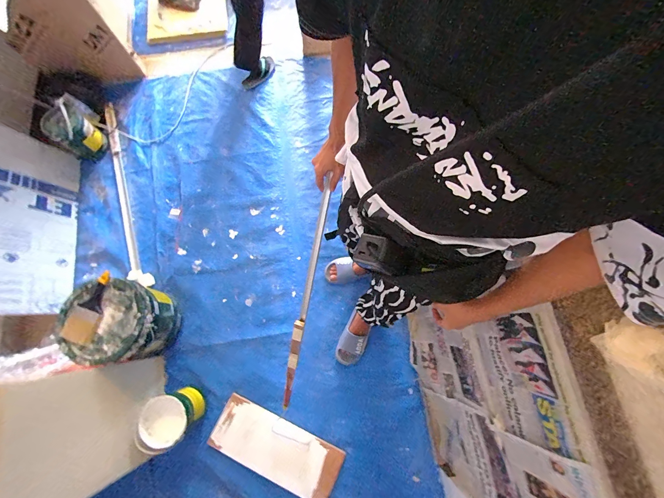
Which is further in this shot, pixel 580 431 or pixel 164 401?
pixel 164 401

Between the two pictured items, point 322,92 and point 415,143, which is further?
point 322,92

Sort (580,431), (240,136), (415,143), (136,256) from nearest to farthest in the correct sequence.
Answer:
(415,143)
(580,431)
(136,256)
(240,136)

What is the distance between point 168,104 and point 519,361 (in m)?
2.081

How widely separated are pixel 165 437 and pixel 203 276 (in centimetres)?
67.0

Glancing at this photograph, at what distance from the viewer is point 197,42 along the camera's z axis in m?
1.838

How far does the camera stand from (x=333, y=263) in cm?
140.3

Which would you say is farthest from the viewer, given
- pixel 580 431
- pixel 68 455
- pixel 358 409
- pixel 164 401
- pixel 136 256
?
pixel 136 256

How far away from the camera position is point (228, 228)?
1.481 meters

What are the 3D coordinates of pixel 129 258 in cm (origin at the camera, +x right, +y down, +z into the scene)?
(-102.7, 4.6, 144.3)

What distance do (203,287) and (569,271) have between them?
1403 mm

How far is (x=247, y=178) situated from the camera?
5.121 ft

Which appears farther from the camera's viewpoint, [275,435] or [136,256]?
[136,256]

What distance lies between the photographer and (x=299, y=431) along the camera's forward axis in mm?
1242

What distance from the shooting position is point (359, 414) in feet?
4.167

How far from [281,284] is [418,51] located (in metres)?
1.266

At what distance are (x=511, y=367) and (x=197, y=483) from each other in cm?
128.4

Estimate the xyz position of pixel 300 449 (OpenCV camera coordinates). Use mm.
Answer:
(-134, 868, 1228)

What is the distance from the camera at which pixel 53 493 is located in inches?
33.21

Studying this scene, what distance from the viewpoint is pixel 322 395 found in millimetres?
1285

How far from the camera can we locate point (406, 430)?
1248 mm

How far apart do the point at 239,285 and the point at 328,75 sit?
1.368 m

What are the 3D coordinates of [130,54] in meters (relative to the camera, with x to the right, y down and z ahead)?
(-1.205, -1.159, 1.697)
